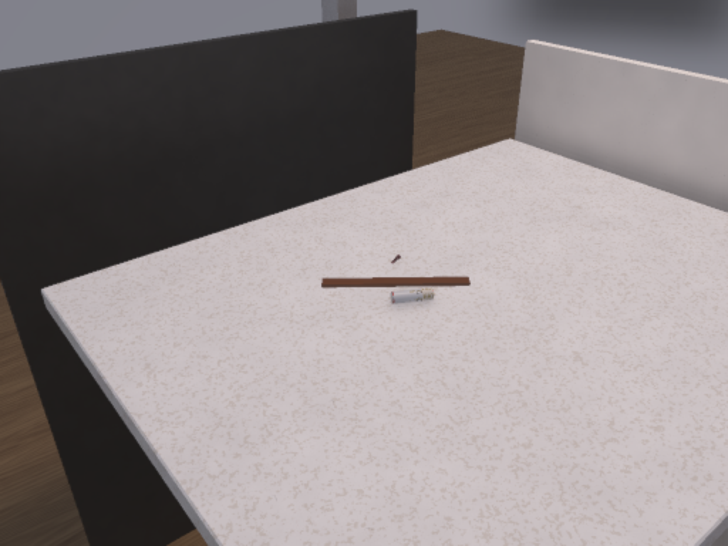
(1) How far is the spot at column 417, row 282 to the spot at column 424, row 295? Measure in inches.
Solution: 1.5 in.
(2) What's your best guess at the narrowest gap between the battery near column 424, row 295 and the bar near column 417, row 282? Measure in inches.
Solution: 0.8 in.
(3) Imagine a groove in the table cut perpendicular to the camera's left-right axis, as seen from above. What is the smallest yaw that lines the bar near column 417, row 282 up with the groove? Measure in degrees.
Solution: 89 deg.
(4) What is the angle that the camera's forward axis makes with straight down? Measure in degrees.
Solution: 59 deg.
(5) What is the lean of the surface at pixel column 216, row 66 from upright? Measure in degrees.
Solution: 0 deg.
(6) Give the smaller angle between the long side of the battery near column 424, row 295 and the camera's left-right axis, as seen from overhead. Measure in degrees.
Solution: 10 deg.
